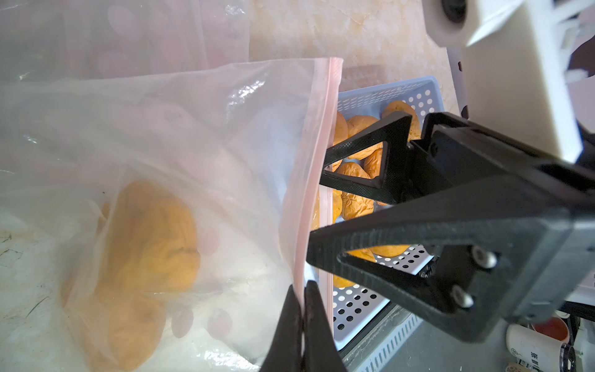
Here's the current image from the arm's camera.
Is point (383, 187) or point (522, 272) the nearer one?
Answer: point (522, 272)
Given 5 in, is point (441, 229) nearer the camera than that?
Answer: yes
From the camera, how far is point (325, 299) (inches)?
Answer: 8.0
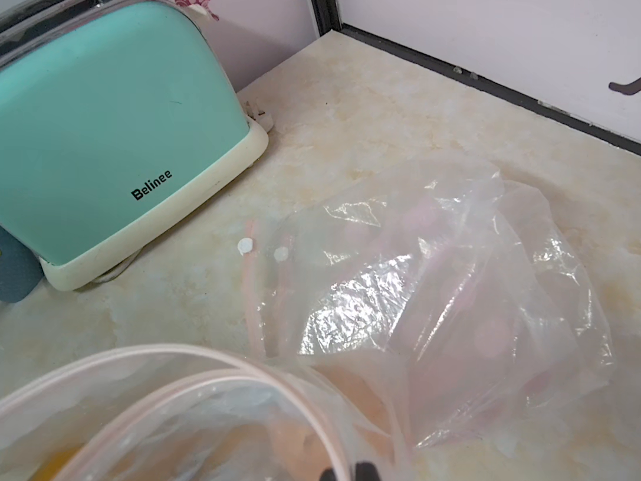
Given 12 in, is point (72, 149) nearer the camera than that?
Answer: no
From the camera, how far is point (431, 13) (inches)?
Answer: 20.6
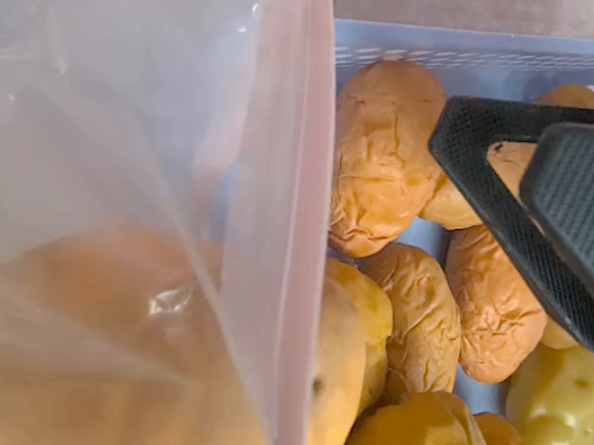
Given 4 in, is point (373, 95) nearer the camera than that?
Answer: no
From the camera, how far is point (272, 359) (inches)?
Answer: 3.6
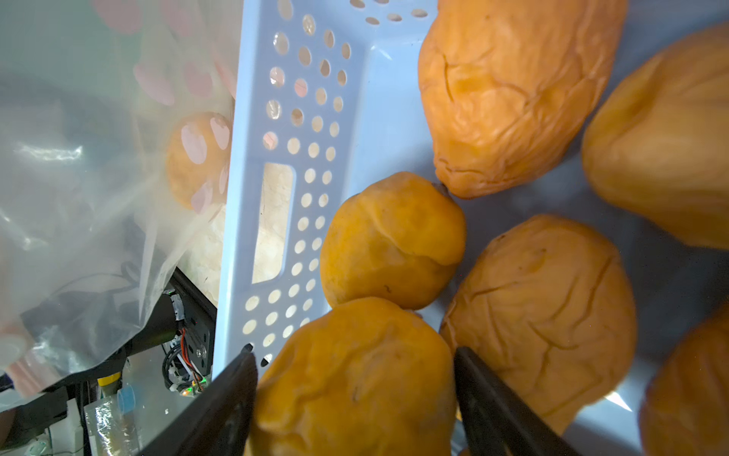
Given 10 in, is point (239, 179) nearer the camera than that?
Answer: yes
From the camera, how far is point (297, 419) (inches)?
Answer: 2.8
